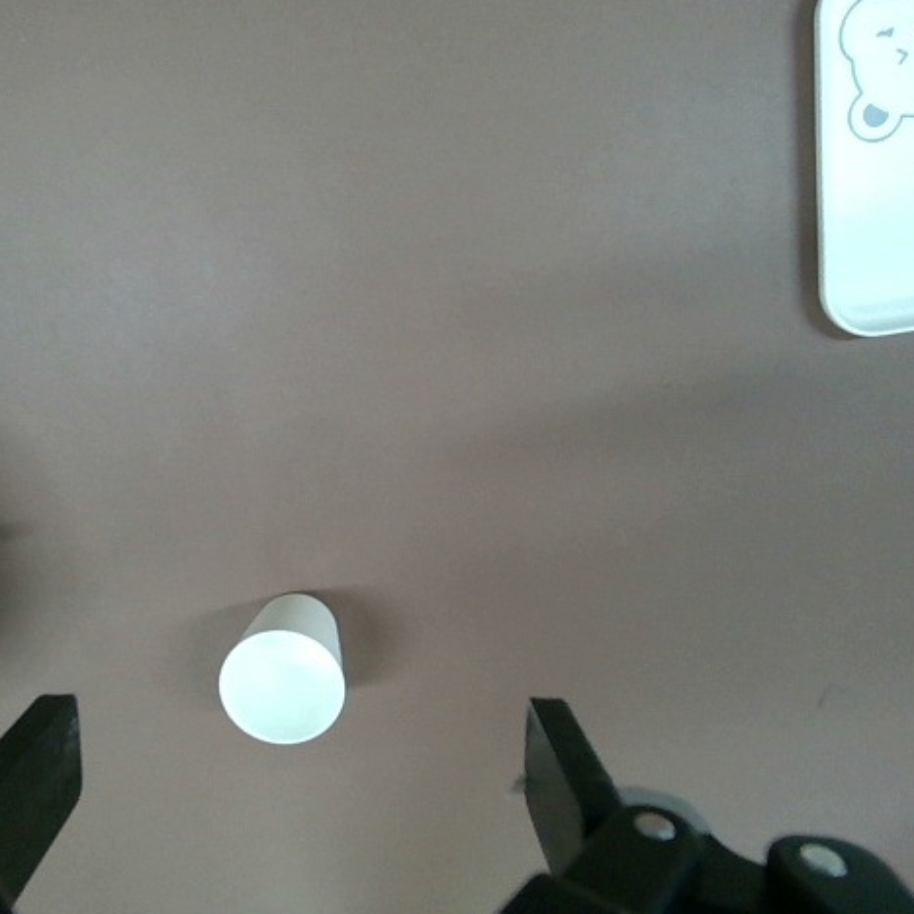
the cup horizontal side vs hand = left
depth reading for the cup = 0.454 m
